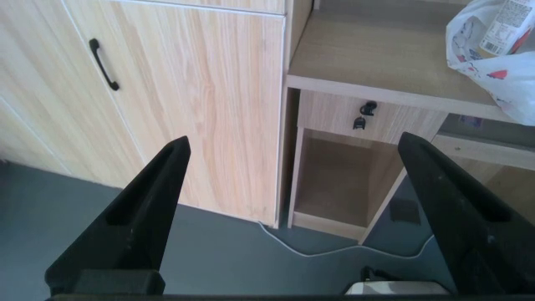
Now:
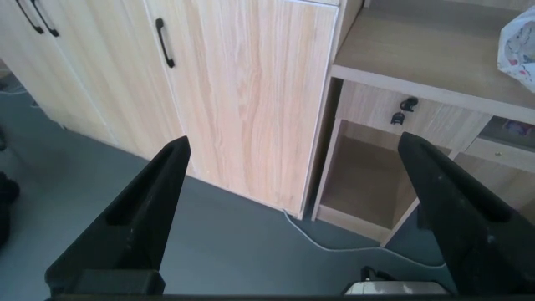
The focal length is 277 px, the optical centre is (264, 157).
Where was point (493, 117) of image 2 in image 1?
[449, 114]
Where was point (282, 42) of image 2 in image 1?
[232, 56]
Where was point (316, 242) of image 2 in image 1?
[295, 249]
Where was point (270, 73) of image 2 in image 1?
[223, 89]
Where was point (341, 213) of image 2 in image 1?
[316, 218]
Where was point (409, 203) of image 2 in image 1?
[381, 200]
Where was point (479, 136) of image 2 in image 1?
[438, 133]
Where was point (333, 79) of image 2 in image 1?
[289, 89]
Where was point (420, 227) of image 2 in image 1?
[394, 220]
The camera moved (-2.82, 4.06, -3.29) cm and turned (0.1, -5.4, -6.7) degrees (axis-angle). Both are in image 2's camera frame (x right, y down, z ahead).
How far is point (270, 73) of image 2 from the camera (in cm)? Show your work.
In image 1: (223, 89)
Lens distortion: small
Corrected for the turn = (223, 89) rotated by (-0.1, 5.4, 6.7) degrees = (257, 87)
Disparity in y = 87 - 73 = 14 px
Pixels from centre = 87 - 157 = -70 px
Depth = (focal length * move down - pixels from centre * move ahead) / disparity = (277 * 4.06 - (-70) * (-3.29)) / 14 = (1124.62 - 230.3) / 14 = 894.32 / 14 = 63.9 cm
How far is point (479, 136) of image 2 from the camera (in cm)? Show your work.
In image 1: (438, 133)
Lens distortion: small
Corrected for the turn = (438, 133) rotated by (-0.1, 5.4, 6.7) degrees = (479, 155)
Disparity in y = 155 - 136 = 19 px
Pixels from centre = 155 - 157 = -2 px
Depth = (focal length * move down - pixels from centre * move ahead) / disparity = (277 * 4.06 - (-2) * (-3.29)) / 19 = (1124.62 - 6.58) / 19 = 1118.04 / 19 = 58.8 cm
